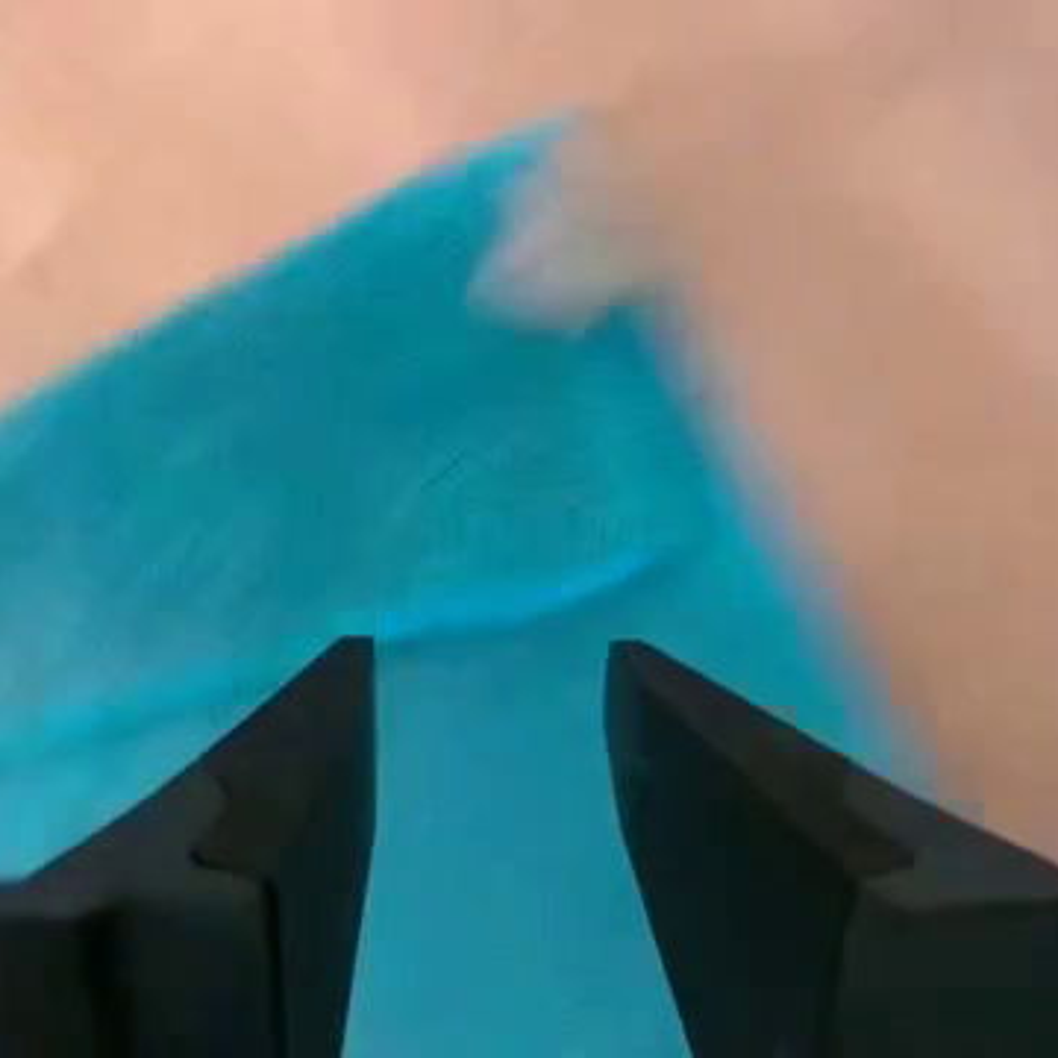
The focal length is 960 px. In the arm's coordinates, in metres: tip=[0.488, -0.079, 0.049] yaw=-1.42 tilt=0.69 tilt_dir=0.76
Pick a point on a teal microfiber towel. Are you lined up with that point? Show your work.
Teal microfiber towel: pixel (339, 459)
Going straight down, the gripper lands at: (620, 699)
Offset right in the picture: about -0.050 m
Offset up in the picture: about 0.045 m
Picture right, in the arm's axes = (cos(yaw), sin(yaw)) = (cos(-1.42), sin(-1.42)) = (0.150, -0.989)
Picture up, in the arm's axes = (-sin(yaw), cos(yaw)) = (0.989, 0.150)
Move = offset right * picture right + offset up * picture up = -0.050 * (0.150, -0.989) + 0.045 * (0.989, 0.150) = (0.037, 0.056) m
New position = tip + move = (0.488, -0.079) + (0.037, 0.056) = (0.525, -0.023) m
Length of the move = sqrt(0.037^2 + 0.056^2) = 0.067 m
Lined up (within 0.02 m)? 0.067 >= 0.02, so no
